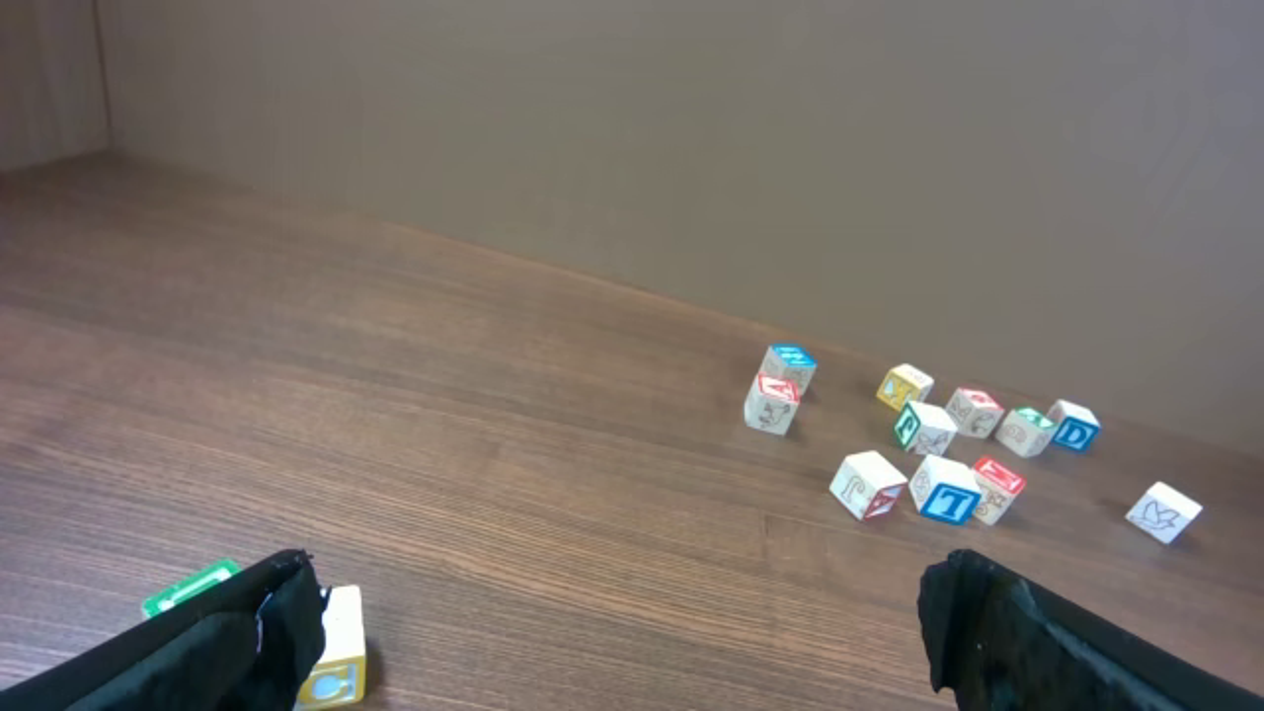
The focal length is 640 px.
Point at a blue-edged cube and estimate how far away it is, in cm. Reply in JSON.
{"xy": [945, 492], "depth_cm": 41.4}
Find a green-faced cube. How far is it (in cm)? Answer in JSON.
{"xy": [923, 423], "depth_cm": 47.4}
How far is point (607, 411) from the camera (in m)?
0.434
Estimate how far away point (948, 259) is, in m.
0.583
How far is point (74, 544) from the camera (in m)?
0.259
